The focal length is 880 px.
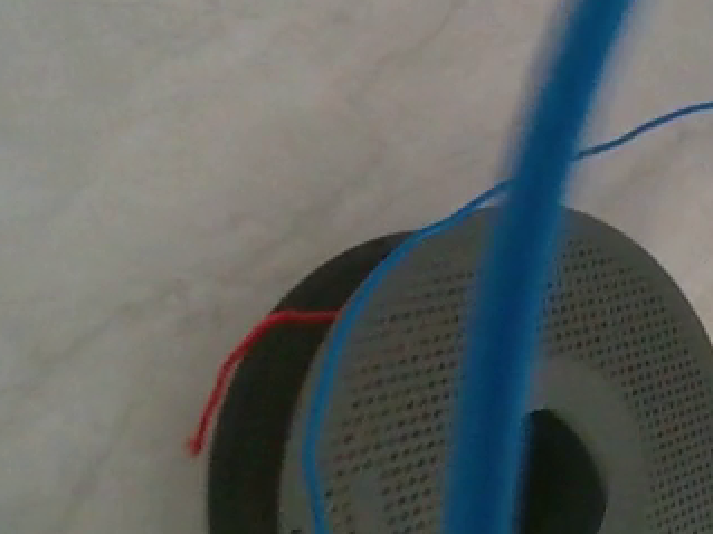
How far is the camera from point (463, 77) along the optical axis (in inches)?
15.10

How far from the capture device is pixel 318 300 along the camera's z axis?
1.078 ft

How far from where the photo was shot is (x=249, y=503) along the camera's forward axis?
0.311 m

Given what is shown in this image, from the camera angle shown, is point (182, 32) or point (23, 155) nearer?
point (23, 155)

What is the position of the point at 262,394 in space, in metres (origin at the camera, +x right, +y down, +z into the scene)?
(-0.032, 0.045, 0.318)

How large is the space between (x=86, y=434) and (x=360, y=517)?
0.312 ft

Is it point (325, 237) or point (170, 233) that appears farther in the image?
point (325, 237)

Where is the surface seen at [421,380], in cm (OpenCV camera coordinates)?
(2.1, 3.6, 27.7)

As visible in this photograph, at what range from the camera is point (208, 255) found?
321 mm

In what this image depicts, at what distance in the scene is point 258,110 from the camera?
0.336m

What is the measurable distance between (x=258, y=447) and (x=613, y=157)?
22.6cm

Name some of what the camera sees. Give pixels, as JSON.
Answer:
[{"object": "blue cable", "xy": [517, 284]}]

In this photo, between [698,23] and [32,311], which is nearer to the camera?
[32,311]

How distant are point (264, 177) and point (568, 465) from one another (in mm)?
154

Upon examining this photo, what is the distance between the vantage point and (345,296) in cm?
32.6

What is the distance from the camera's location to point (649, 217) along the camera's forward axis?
42.8 cm

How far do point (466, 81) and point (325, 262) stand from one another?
109 millimetres

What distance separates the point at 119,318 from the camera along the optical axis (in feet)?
0.996
